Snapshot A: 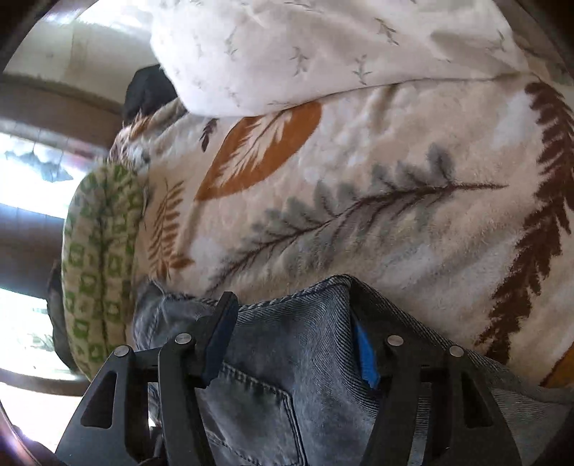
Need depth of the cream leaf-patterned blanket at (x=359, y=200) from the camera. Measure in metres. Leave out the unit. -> 0.125
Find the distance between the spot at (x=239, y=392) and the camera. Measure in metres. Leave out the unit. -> 0.122
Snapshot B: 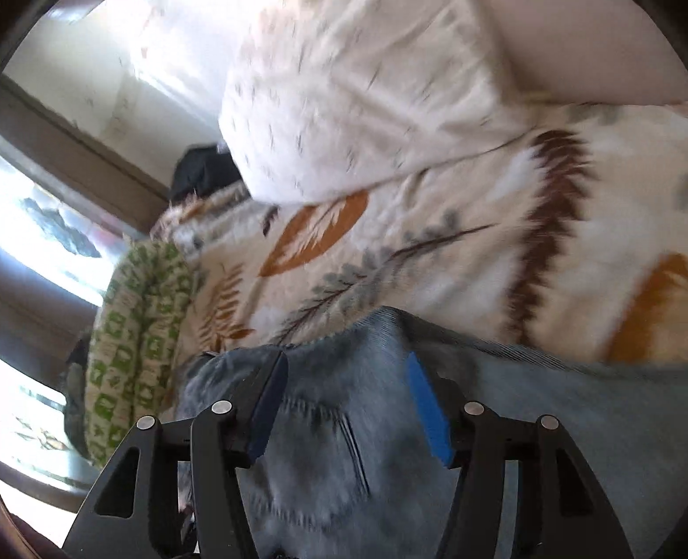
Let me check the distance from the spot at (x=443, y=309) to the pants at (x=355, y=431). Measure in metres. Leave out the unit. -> 0.101
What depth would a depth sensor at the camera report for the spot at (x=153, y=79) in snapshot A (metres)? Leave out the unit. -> 0.274
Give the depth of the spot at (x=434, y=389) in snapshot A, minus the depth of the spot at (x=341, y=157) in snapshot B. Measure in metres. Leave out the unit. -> -0.207
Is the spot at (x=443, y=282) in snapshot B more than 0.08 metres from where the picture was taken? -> yep
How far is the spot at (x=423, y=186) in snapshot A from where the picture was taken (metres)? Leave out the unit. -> 0.103
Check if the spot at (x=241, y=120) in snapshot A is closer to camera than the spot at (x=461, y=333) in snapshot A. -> nope
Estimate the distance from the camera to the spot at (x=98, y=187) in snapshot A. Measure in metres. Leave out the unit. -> 0.298
